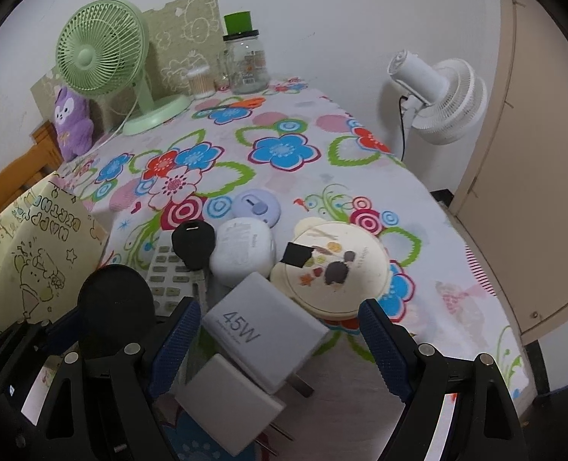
**Can you tell how far pixel (159, 152) is from the camera?
A: 15.7 centimetres
B: 30.5 centimetres
C: 8.1 centimetres**
B

**Can you tell how far pixel (384, 174) is from the camera?
A: 127.7 centimetres
B: 39.4 centimetres
C: 70.9 centimetres
D: 21.9 centimetres**
D

**Can you tell how far pixel (248, 429) is from the camera?
A: 8.0 centimetres
B: 3.7 centimetres
C: 17.3 centimetres**
A

**Can you tell how far pixel (370, 373) is from the camera?
A: 11.1 centimetres
B: 5.7 centimetres
C: 2.9 centimetres**
A

**Can you tell how far pixel (314, 185) is from the camera?
A: 21.6 centimetres
B: 39.6 centimetres**
A

**Can you tell how far pixel (222, 85) is from the camera?
A: 79.4 centimetres
B: 200.7 centimetres
C: 49.9 centimetres
D: 126.2 centimetres**
C

**What is the direct line distance between pixel (384, 174) and pixel (159, 152)?
A: 83.6 centimetres
B: 30.8 centimetres
C: 18.7 centimetres
D: 50.7 centimetres**
B

